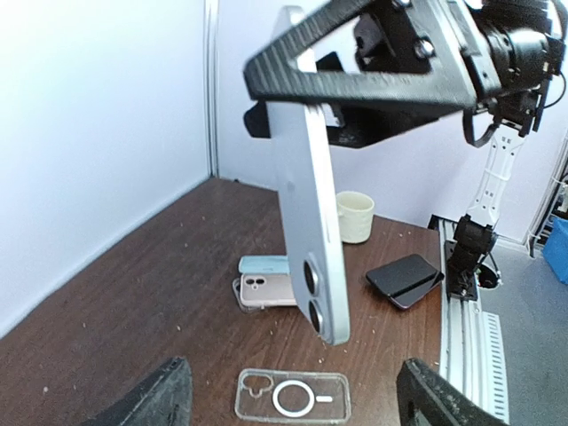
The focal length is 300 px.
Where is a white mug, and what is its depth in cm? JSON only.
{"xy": [356, 206], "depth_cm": 68.8}
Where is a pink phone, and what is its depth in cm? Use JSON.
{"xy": [267, 290], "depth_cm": 50.8}
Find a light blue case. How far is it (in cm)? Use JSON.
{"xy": [251, 264], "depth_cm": 55.3}
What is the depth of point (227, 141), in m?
0.925
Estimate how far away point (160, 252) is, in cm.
59.9
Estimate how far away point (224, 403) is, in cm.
34.3
